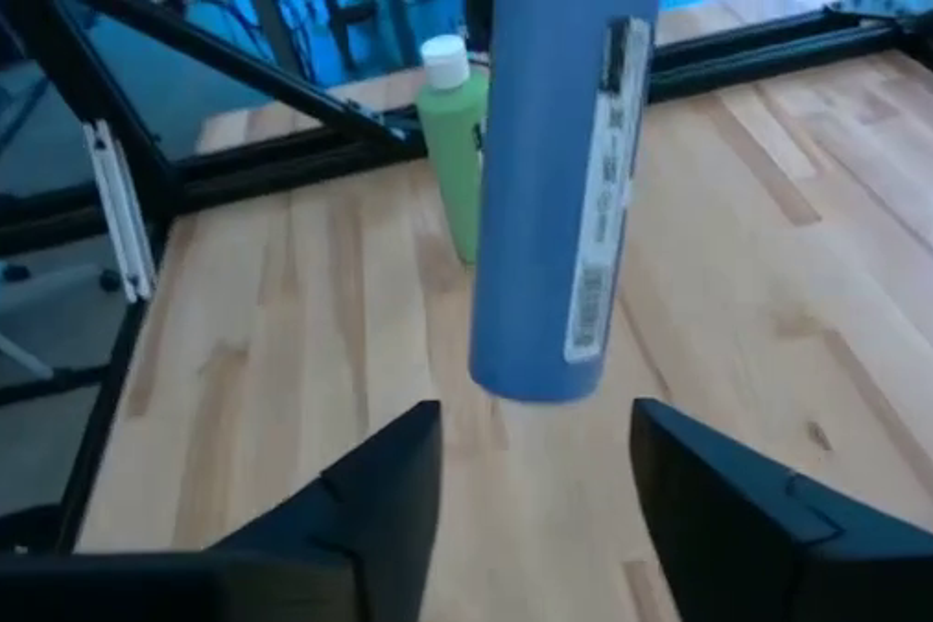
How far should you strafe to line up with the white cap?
4.1 centimetres to the left
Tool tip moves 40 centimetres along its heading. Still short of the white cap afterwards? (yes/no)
No
